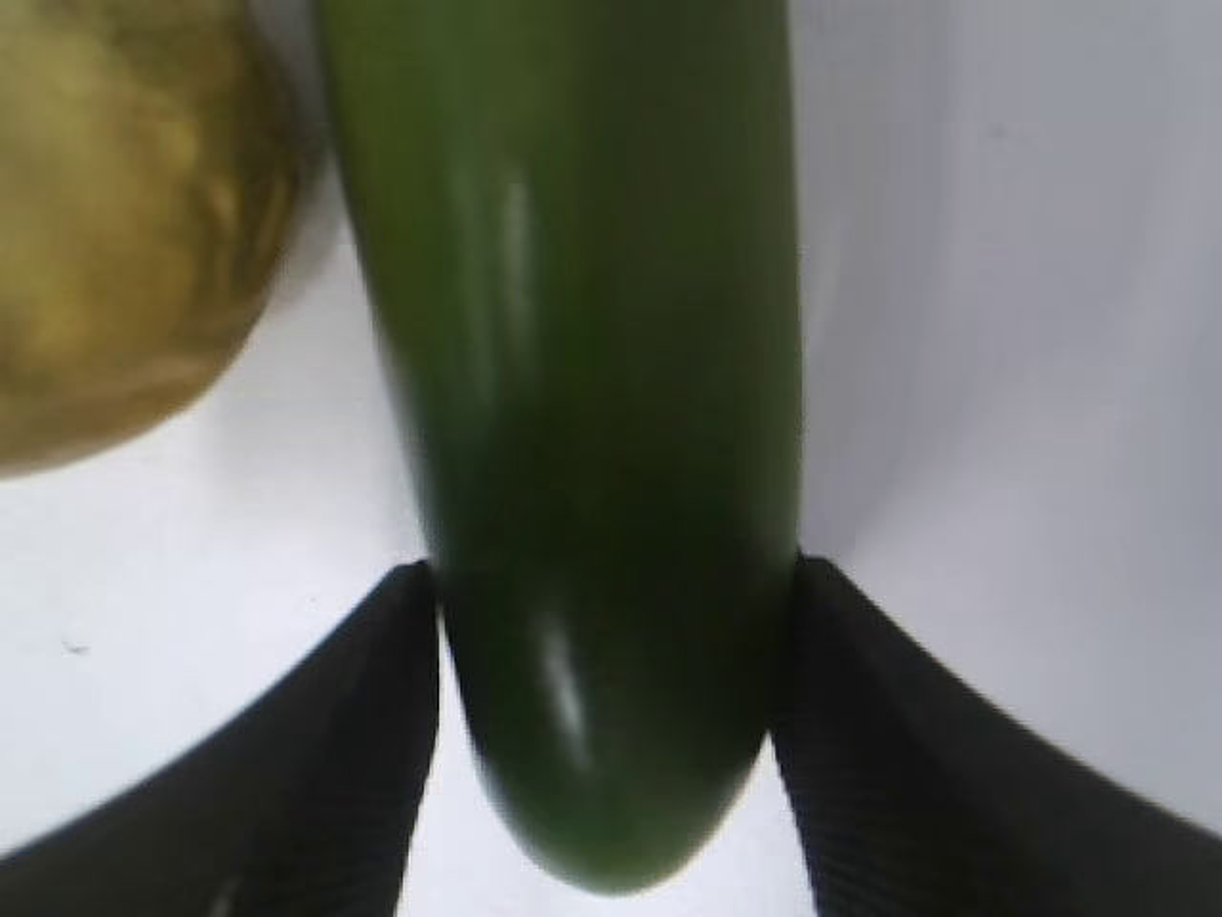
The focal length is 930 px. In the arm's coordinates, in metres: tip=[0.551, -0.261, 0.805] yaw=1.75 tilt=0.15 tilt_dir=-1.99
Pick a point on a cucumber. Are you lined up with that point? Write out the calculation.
Cucumber: at (590, 384)
Going straight down, the gripper lands at: (606, 620)
Offset right in the picture ≈ 0.001 m
Offset up in the picture ≈ 0.038 m
Picture right, in the arm's axes = (cos(yaw), sin(yaw)) = (cos(1.75), sin(1.75)) = (-0.178, 0.984)
Picture up, in the arm's axes = (-sin(yaw), cos(yaw)) = (-0.984, -0.178)
Move = offset right × picture right + offset up × picture up = 0.001 × (-0.178, 0.984) + 0.038 × (-0.984, -0.178) = (-0.038, -0.006) m
Goal = tip + move = (0.551, -0.261) + (-0.038, -0.006) = (0.513, -0.267) m
Length of the move = √((-0.038)² + (-0.006)²) = 0.038 m
Lined up (within 0.02 m)? 0.038 ≥ 0.02, so no
